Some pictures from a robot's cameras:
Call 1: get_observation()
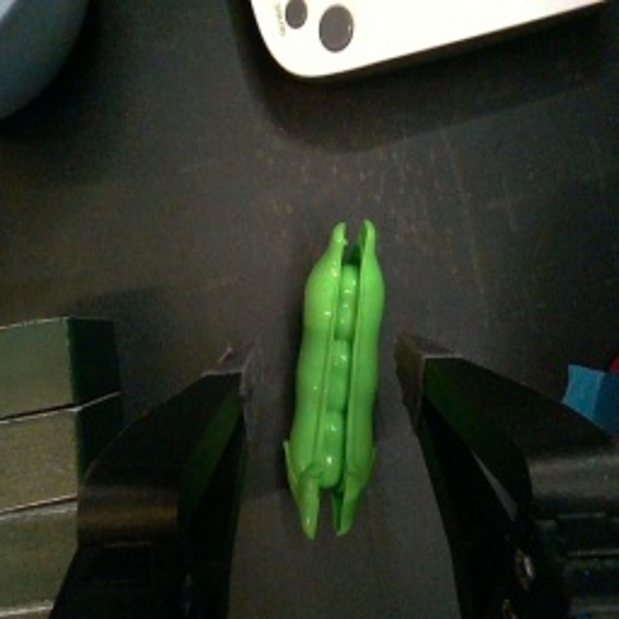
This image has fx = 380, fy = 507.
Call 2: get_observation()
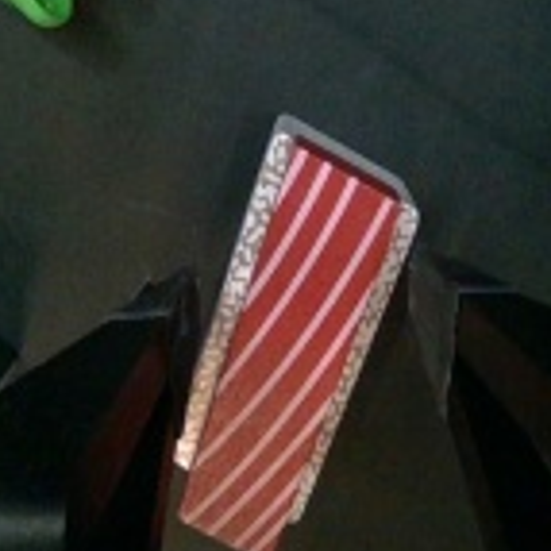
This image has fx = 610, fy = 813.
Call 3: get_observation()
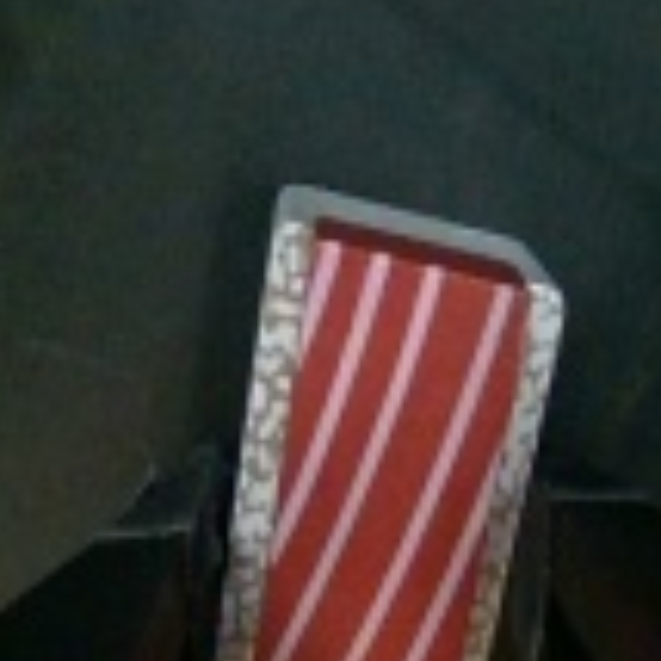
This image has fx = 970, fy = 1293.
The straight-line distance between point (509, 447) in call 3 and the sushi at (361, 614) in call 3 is 0.026 metres.
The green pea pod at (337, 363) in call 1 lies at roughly 0.144 metres from the camera.
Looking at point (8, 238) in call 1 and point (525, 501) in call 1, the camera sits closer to point (525, 501) in call 1.
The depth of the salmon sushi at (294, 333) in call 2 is 0.147 metres.
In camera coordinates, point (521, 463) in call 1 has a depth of 0.073 metres.
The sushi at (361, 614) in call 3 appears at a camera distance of 0.129 metres.
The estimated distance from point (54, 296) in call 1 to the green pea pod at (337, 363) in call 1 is 0.123 metres.
